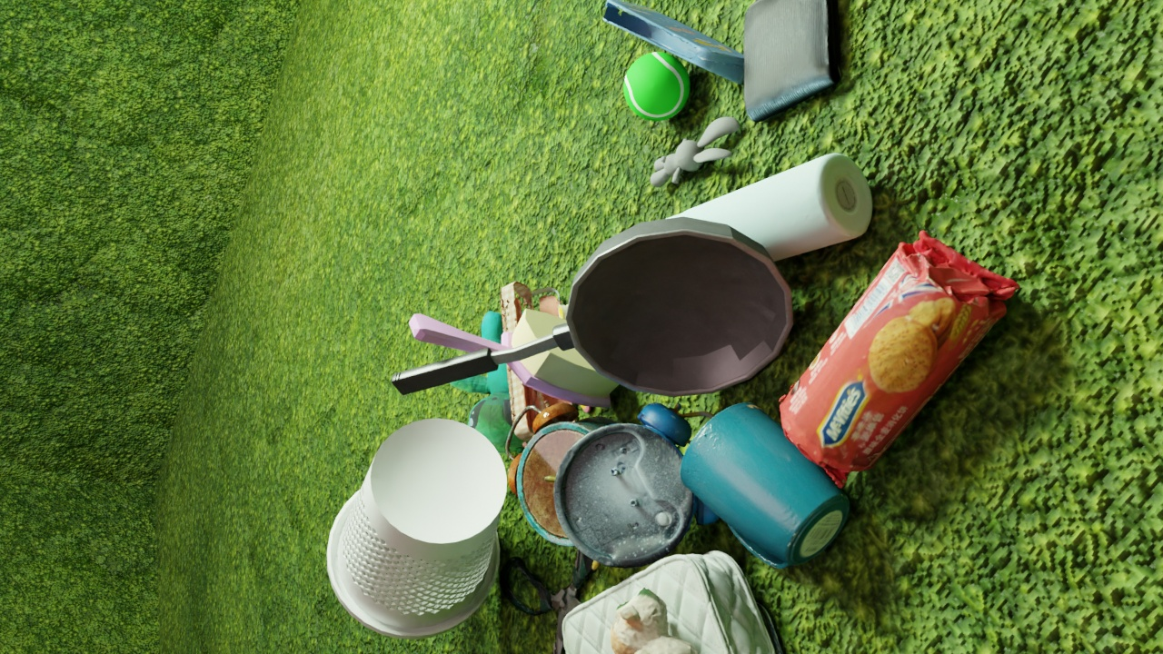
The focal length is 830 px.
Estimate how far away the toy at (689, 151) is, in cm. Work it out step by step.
Edges: (650, 182), (739, 126)
True size ≈ 10.0 cm
Size in pixels = √((739 - 650)² + (182 - 126)²) = 105 px
Depth = focal length · true size / size in pixels = 830 · 10.0 / 105 = 79.0 cm
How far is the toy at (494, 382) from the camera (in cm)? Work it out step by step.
Edges: (486, 312), (510, 456)
True size ≈ 17.0 cm
Size in pixels = √((510 - 486)² + (456 - 312)²) = 146 px
Depth = focal length · true size / size in pixels = 830 · 17.0 / 146 = 96.6 cm
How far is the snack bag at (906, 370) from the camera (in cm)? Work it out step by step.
Edges: (970, 260), (801, 453)
True size ≈ 17.1 cm
Size in pixels = √((970 - 801)² + (453 - 260)²) = 257 px
Depth = focal length · true size / size in pixels = 830 · 17.1 / 257 = 55.2 cm
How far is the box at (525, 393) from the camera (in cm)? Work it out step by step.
Edges: (516, 281), (526, 440)
True size ≈ 17.5 cm
Size in pixels = √((526 - 516)² + (440 - 281)²) = 159 px
Depth = focal length · true size / size in pixels = 830 · 17.5 / 159 = 91.4 cm
